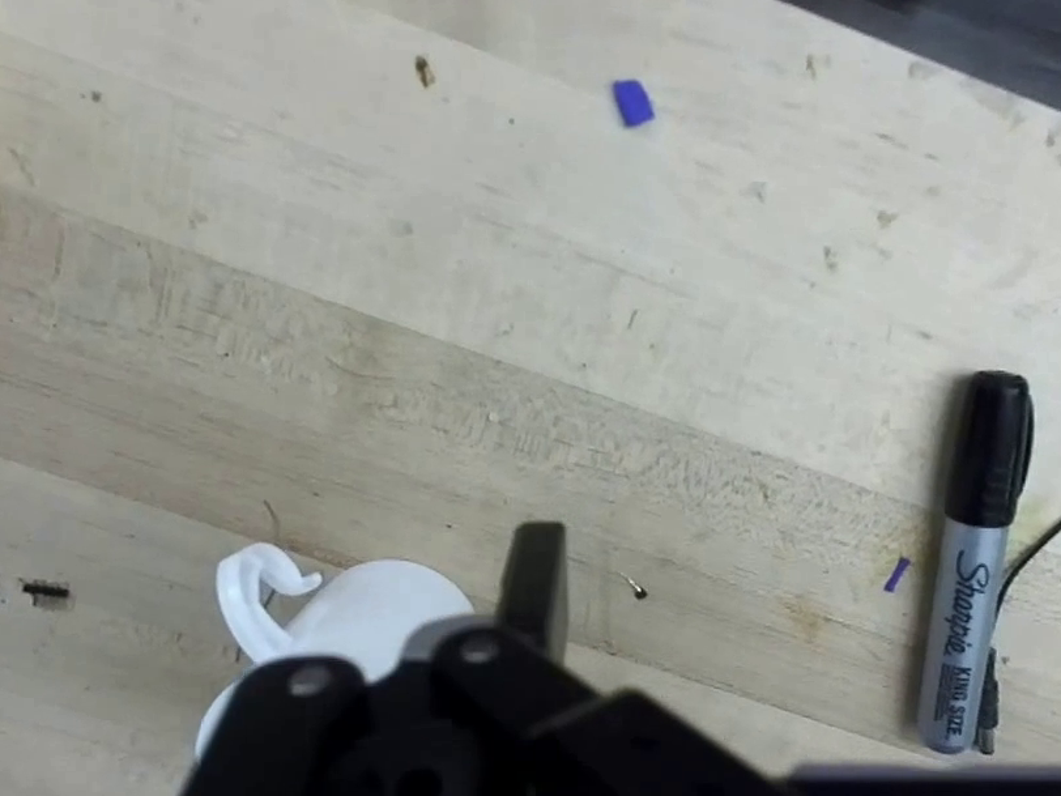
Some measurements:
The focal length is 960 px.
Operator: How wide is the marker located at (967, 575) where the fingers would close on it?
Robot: 2.1 centimetres
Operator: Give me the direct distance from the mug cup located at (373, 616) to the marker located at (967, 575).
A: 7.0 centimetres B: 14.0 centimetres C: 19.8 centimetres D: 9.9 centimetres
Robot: C
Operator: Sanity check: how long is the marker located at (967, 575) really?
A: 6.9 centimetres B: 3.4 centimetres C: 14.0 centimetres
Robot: C
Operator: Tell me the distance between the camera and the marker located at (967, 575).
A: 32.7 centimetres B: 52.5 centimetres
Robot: A
